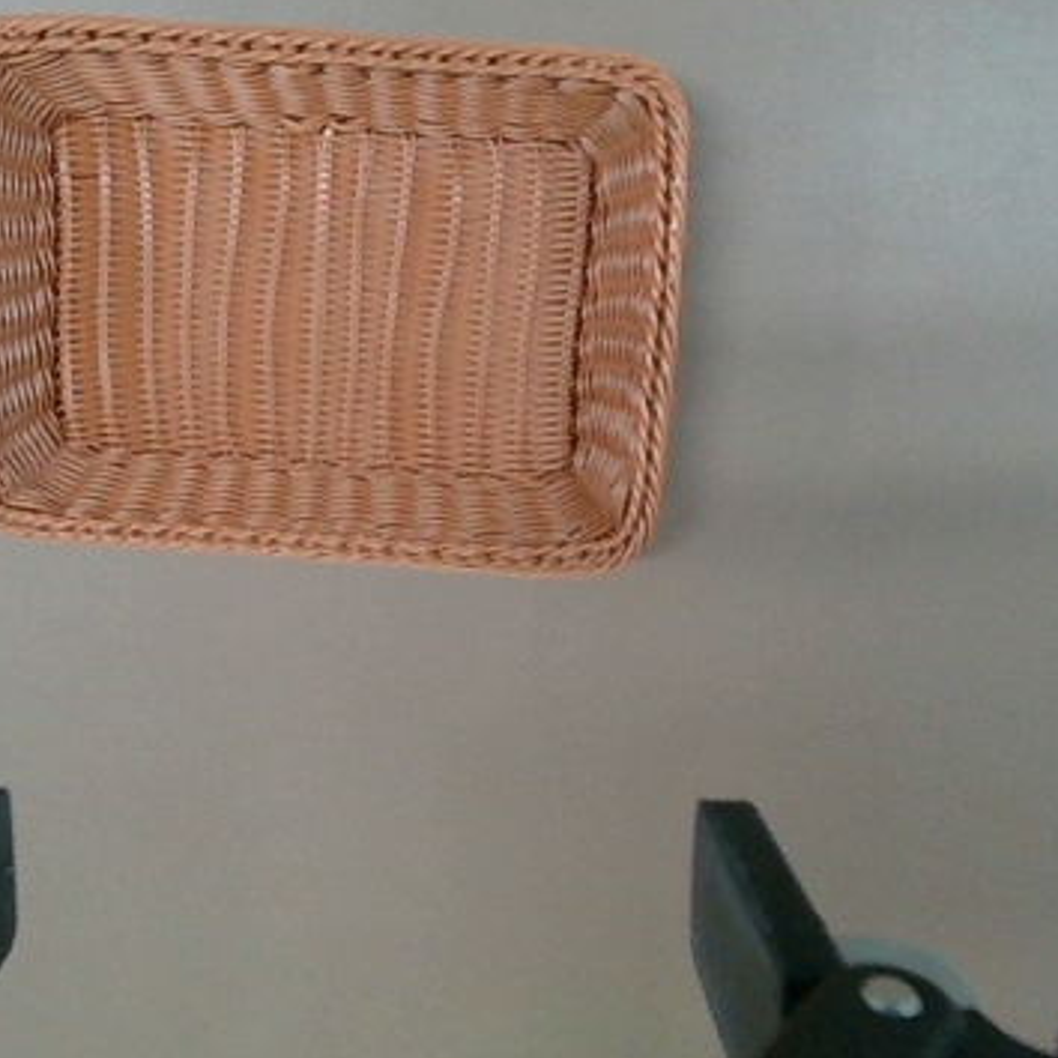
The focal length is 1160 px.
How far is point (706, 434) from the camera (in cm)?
61.3
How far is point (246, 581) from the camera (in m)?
0.628
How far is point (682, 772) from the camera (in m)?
0.643
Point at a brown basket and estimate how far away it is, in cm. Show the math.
Pixel: (309, 294)
Opposite edges: (287, 549), (322, 34)
Span in pixels = √((322 - 287)² + (549 - 34)²) = 516 px
Actual span ≈ 24.1 cm
Distance from the camera = focal length · actual span / span in pixels = 1160 · 24.1 / 516 = 54.2 cm
